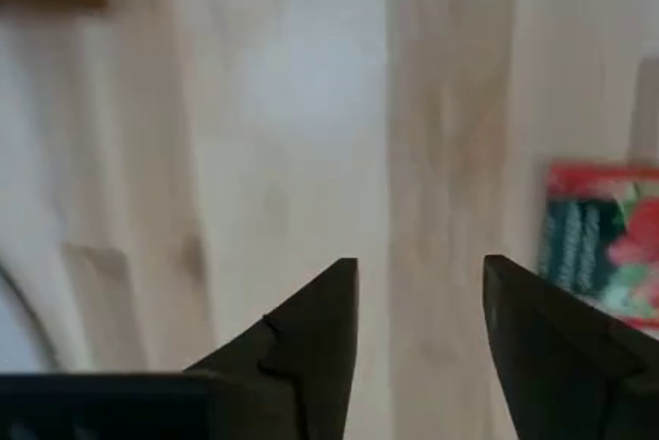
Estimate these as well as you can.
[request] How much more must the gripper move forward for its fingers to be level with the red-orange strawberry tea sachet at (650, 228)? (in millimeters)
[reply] 72
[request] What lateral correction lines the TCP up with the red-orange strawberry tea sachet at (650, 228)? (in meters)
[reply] right by 0.092
